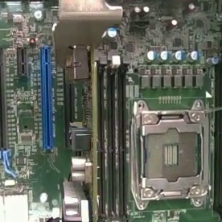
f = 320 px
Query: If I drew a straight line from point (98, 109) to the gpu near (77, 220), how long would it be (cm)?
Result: around 16.9 cm
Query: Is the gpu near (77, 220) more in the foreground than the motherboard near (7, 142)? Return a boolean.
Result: true
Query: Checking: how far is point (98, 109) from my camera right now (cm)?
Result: around 29.3 cm
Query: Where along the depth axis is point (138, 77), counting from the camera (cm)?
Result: around 30.4 cm
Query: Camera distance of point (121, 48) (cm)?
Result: around 30.0 cm
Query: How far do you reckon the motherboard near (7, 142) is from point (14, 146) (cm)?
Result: around 0.8 cm
